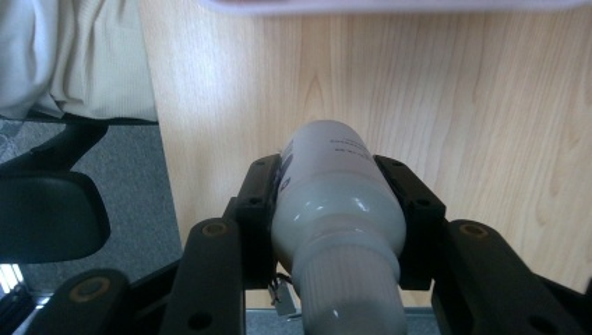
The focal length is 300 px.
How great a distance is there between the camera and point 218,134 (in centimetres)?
25.1

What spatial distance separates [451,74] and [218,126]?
18.8 centimetres

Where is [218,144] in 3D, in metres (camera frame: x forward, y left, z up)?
(0.254, 0.064, 0.019)

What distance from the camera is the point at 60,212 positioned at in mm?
266

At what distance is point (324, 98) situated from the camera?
240 mm

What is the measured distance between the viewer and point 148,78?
0.266 m

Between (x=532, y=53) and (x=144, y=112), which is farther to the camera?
(x=144, y=112)

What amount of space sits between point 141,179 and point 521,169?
0.944m

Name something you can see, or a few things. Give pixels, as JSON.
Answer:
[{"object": "bottle", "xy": [334, 203]}]

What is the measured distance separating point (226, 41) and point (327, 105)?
8.9 cm

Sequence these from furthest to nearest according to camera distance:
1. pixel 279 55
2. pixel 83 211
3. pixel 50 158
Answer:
1. pixel 50 158
2. pixel 83 211
3. pixel 279 55

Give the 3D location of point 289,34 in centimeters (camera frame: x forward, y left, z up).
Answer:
(22.0, 0.4, 9.7)

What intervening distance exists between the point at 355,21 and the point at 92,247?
0.305 m

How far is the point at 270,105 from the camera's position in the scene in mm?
241

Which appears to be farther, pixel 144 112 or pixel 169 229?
pixel 169 229

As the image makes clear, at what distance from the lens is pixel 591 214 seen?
28.7 cm

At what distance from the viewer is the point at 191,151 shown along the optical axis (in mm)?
256

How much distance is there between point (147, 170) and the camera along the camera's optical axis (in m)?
0.917
